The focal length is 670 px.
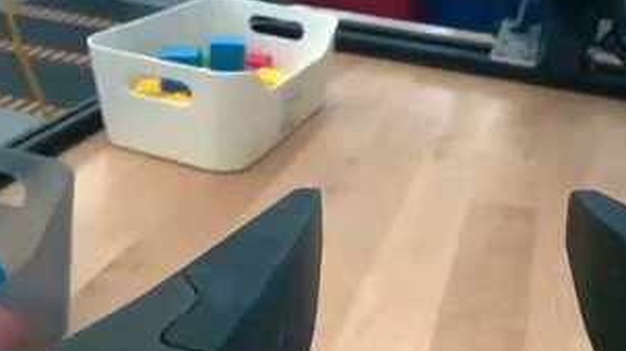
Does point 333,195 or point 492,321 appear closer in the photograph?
point 492,321

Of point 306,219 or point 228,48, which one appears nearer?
point 306,219

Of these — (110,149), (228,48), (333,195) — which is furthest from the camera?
(228,48)

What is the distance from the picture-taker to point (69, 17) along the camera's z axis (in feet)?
13.198

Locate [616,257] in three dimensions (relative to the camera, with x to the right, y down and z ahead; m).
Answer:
(0.039, 0.011, 0.084)

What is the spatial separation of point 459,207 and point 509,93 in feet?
0.843

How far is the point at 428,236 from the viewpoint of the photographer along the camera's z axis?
442mm

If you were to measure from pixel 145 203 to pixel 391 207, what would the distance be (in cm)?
16.7

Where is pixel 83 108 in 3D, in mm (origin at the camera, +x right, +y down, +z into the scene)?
(-180, -54, 549)

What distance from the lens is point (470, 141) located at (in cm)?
57.5

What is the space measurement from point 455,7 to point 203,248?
208.5 centimetres

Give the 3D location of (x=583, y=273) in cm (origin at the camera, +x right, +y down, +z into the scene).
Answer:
(4.0, 1.4, 9.6)

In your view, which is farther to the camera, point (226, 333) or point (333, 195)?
point (333, 195)

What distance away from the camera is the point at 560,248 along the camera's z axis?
43.2cm

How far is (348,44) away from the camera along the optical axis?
0.782 m

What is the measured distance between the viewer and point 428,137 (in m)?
0.580

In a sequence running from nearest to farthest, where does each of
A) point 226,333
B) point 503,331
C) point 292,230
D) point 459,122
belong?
1. point 226,333
2. point 292,230
3. point 503,331
4. point 459,122

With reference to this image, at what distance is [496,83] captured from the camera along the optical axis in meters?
0.711

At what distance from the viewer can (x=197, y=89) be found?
0.474 metres

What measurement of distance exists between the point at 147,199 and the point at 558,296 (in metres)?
0.274

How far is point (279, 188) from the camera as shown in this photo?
0.488 m

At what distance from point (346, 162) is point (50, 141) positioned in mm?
218

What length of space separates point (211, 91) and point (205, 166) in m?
0.062
